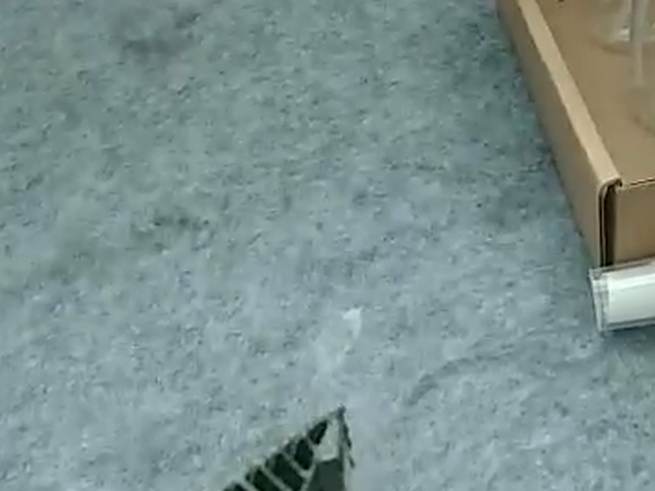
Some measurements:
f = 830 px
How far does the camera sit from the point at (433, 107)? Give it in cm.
Approximately 30.6 cm.

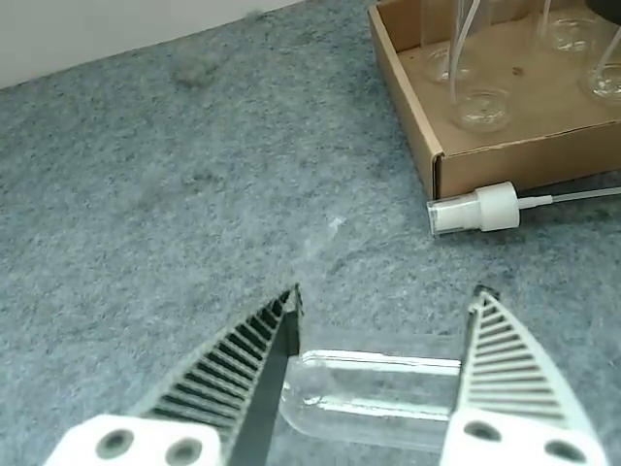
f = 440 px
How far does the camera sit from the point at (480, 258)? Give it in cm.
Approximately 21.6 cm.

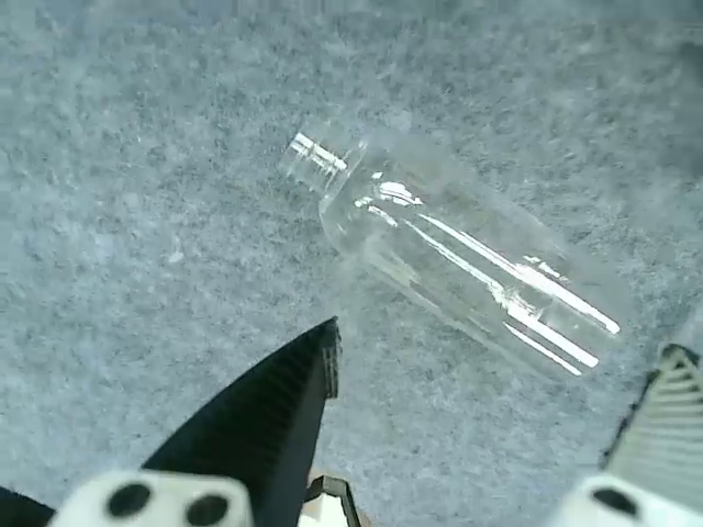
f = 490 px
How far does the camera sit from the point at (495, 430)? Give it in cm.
Approximately 21.6 cm.

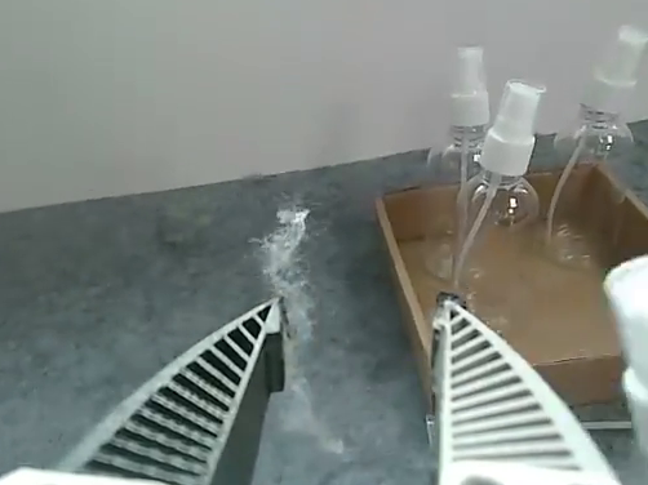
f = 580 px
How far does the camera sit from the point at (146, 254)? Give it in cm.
Approximately 43.2 cm.

